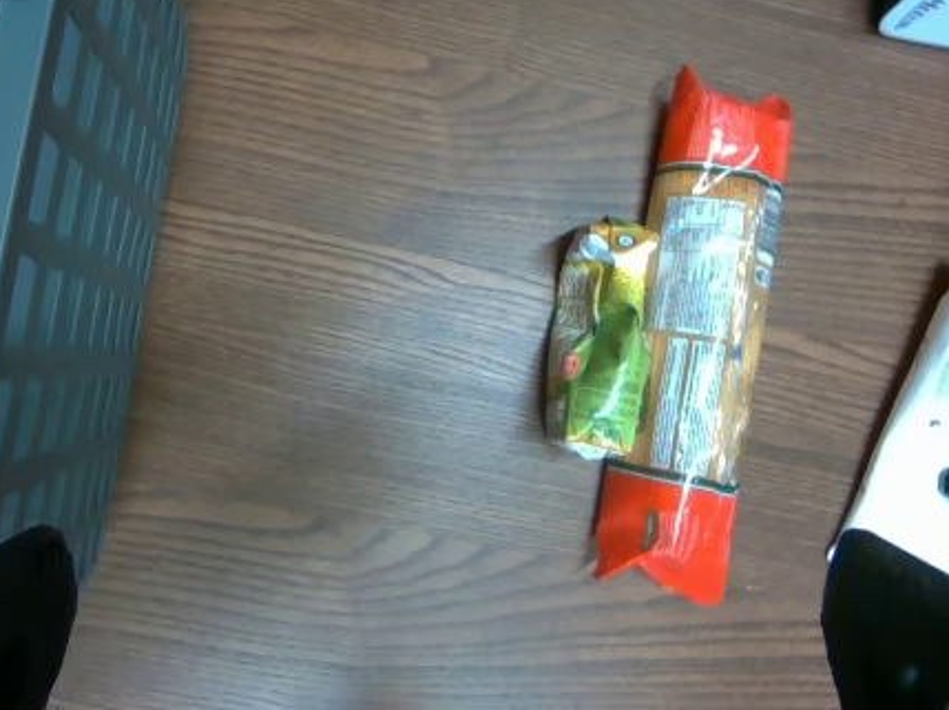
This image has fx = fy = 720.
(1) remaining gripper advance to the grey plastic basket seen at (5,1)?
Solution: about 0.131 m
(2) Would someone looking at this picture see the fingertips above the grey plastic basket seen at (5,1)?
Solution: nope
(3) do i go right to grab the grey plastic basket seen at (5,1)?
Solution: nope
